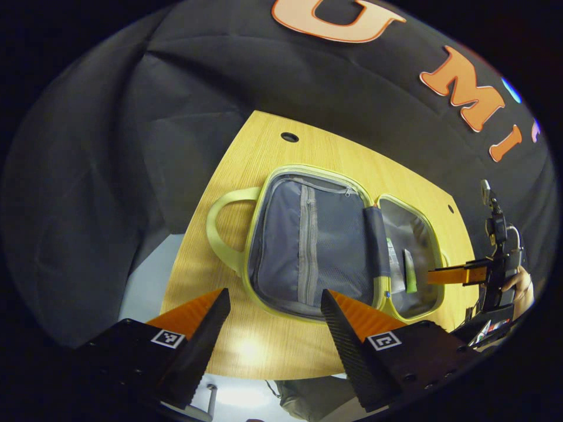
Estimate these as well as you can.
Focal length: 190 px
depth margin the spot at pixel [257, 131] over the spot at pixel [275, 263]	246 millimetres
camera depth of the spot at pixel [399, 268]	296 millimetres
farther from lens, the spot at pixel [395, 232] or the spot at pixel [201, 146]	The spot at pixel [201, 146]
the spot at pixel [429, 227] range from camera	347 millimetres
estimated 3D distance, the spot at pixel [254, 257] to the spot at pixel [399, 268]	278 millimetres
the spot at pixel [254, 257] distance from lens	229 millimetres
